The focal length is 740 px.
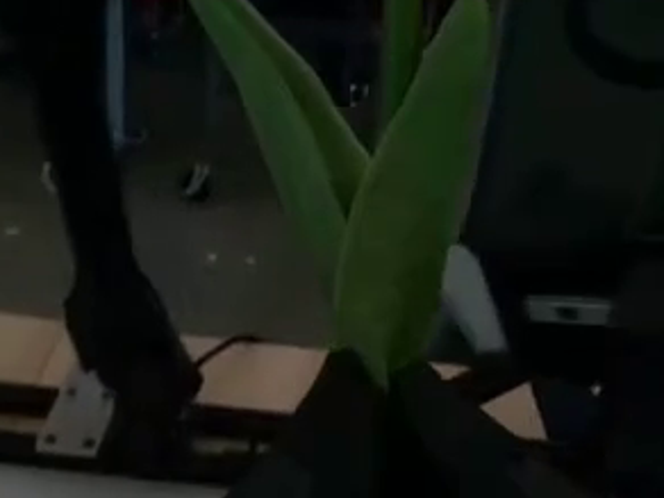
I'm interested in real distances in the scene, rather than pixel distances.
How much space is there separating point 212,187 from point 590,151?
5.460 ft

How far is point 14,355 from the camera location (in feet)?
2.192

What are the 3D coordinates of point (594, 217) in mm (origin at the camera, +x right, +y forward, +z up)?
(462, 1307, 55)

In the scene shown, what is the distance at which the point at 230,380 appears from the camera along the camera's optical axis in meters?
0.685

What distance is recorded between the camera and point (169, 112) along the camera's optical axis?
3.185 meters

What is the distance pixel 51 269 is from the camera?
7.219ft

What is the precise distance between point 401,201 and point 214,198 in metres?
2.570

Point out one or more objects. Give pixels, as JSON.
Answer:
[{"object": "dark tulip", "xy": [369, 194]}]

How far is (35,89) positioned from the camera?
39.0 cm

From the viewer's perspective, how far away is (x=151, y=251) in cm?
229.4

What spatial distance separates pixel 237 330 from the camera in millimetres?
2029

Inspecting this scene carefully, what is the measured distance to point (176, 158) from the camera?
2.852 meters

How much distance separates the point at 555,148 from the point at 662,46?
253 millimetres

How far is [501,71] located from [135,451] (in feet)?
2.919

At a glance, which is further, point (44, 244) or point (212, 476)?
point (44, 244)

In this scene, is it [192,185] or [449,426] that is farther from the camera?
[192,185]

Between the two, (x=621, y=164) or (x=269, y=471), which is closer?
(x=269, y=471)

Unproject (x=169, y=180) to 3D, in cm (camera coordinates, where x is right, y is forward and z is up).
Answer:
(-59.9, 270.3, 24.8)
